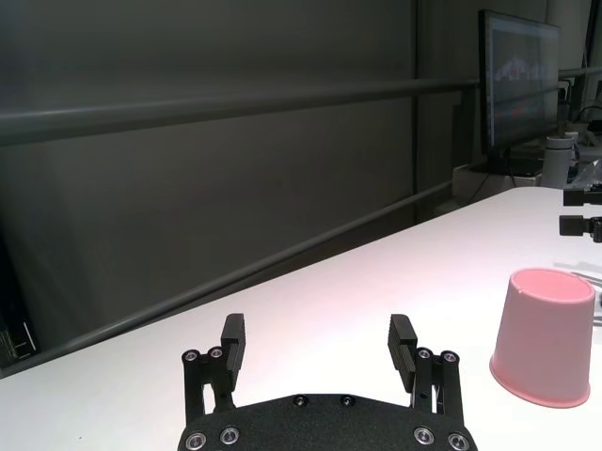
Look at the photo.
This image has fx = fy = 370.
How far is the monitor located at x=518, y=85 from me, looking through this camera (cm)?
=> 109.4 cm from the camera.
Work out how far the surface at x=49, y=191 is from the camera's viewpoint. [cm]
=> Its depth is about 69.1 cm.
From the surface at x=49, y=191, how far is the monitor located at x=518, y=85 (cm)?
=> Around 125.3 cm, point to point.
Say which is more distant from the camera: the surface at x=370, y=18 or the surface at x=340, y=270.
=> The surface at x=370, y=18 is more distant.
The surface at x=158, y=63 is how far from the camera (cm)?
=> Depth: 77.2 cm.
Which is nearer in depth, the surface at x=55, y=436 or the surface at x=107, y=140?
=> The surface at x=55, y=436 is the nearer one.
